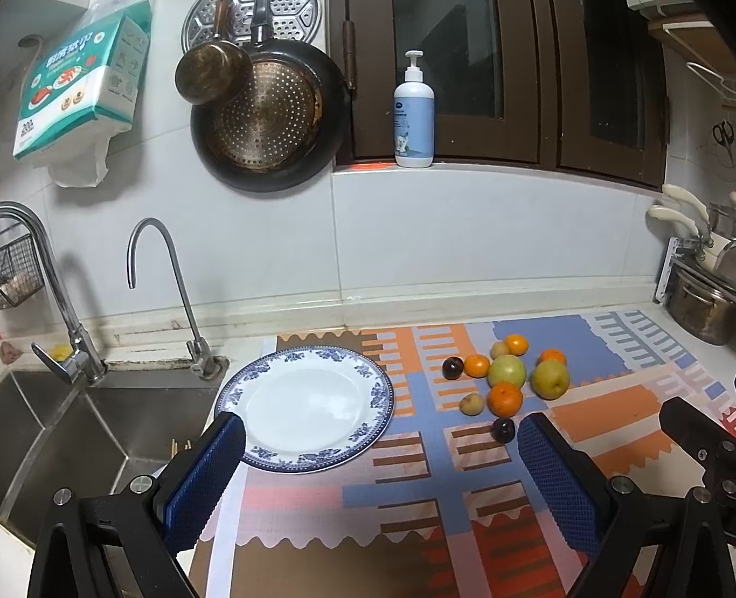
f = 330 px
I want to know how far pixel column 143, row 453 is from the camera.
About 0.329 m.
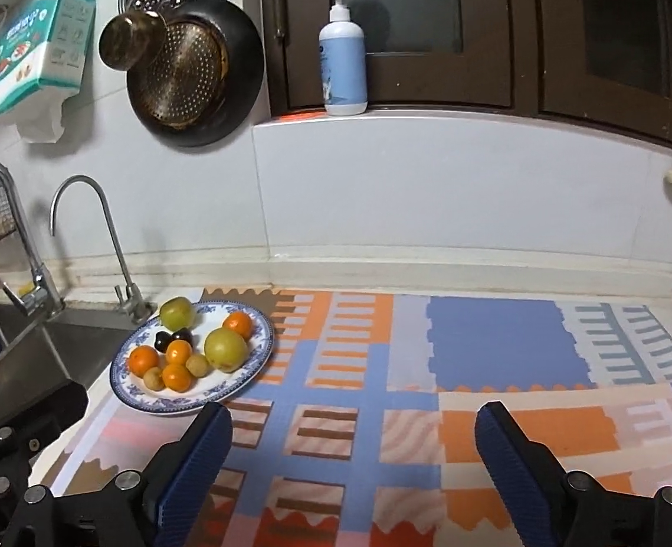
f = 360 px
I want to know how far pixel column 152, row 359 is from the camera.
About 0.383 m.
